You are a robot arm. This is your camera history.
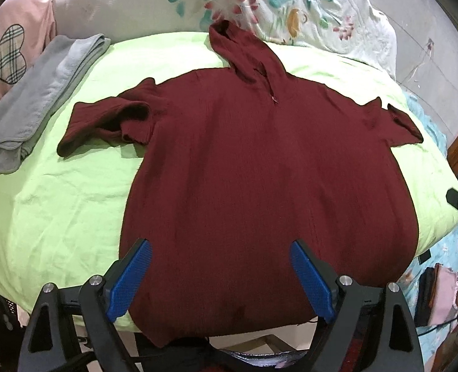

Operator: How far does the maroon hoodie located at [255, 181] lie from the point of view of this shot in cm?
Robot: About 24.8 centimetres from the camera.
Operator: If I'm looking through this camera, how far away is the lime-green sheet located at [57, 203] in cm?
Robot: I'd say 19.9 centimetres.
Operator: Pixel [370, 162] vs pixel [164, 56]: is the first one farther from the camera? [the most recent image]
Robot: Nope
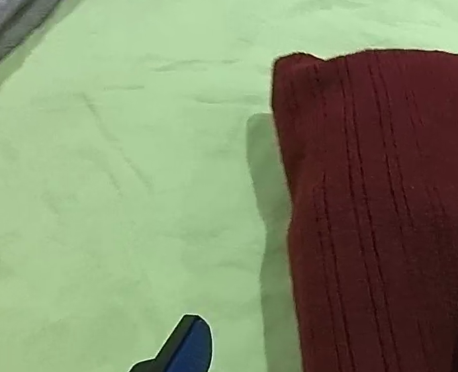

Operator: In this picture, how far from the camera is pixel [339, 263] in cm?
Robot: Roughly 11.8 centimetres from the viewpoint.
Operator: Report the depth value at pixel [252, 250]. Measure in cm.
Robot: Approximately 18.0 centimetres.
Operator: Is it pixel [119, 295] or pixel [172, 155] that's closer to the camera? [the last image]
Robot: Pixel [119, 295], I think.
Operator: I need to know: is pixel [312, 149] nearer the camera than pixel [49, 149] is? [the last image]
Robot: Yep
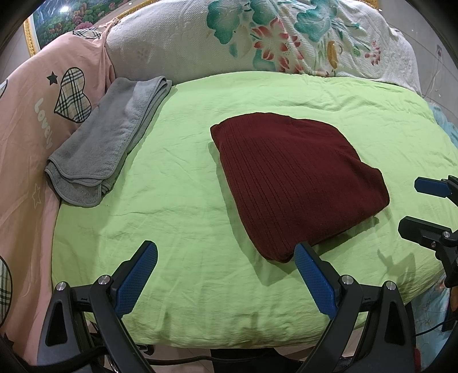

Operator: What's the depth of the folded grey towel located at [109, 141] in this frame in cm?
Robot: The folded grey towel located at [109, 141] sits about 37.2 centimetres away.
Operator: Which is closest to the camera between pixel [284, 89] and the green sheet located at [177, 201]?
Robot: The green sheet located at [177, 201] sits closer.
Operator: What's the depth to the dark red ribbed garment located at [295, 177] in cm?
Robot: Roughly 20.4 centimetres.
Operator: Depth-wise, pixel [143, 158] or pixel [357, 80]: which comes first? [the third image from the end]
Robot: Pixel [143, 158], I think.
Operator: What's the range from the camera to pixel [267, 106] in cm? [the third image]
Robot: Pixel [267, 106] sits about 42.5 centimetres away.
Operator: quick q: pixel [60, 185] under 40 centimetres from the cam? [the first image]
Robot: Yep
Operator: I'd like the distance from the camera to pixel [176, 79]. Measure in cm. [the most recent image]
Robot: The camera is 54.7 centimetres from pixel [176, 79].
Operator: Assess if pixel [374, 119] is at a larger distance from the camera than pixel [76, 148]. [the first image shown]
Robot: Yep
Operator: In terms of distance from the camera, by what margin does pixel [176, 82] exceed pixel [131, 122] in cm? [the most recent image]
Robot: by 14.5 centimetres
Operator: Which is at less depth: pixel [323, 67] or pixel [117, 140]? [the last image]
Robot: Pixel [117, 140] is closest.
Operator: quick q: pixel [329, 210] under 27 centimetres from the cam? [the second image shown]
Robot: Yep
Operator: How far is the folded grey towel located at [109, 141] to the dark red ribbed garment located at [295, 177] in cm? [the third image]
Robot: approx 43.7 centimetres
